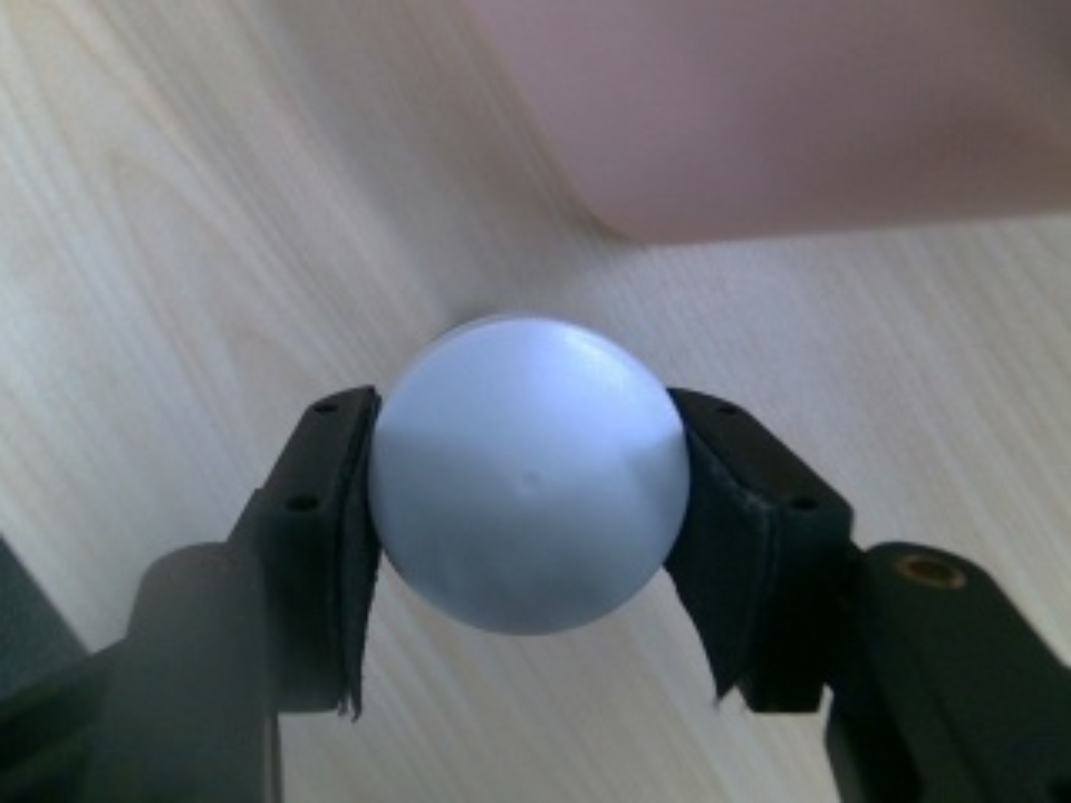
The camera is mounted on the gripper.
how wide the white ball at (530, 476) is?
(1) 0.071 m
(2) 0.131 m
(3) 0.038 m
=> (3) 0.038 m
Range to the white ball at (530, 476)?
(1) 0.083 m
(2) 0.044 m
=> (1) 0.083 m
